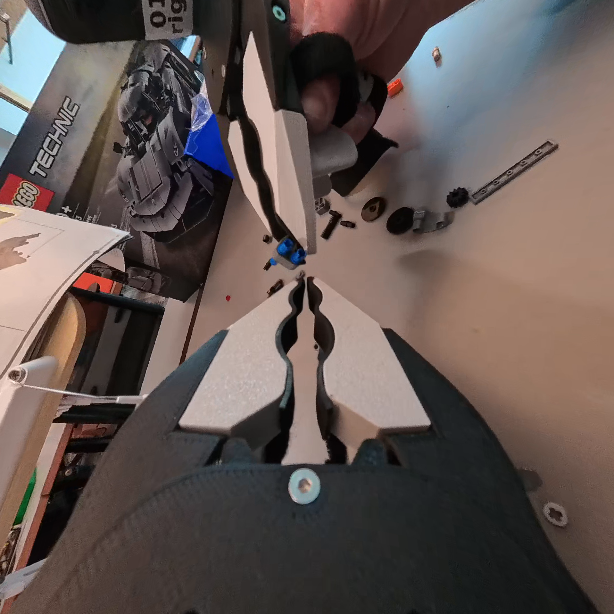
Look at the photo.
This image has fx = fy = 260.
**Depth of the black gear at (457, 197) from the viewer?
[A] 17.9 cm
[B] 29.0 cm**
A

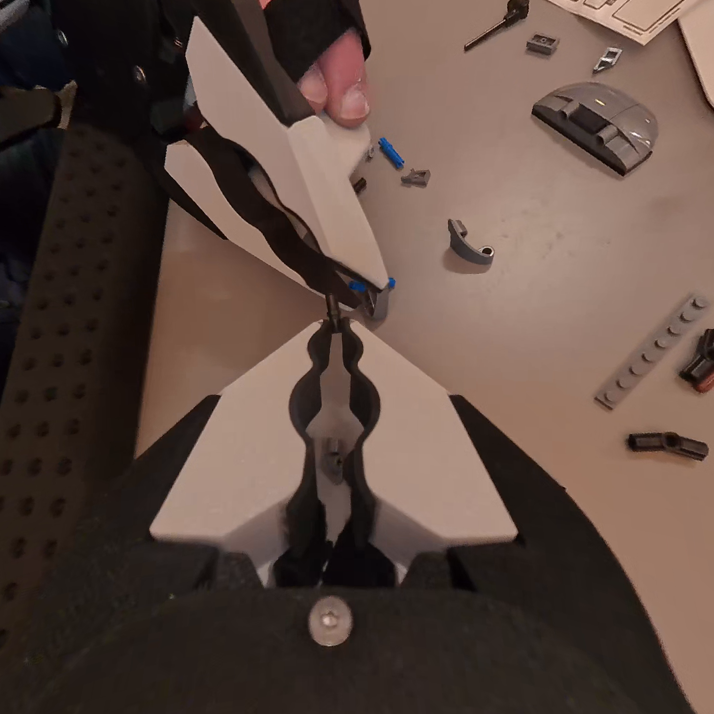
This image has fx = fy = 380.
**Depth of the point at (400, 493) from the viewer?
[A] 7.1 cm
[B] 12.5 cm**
A

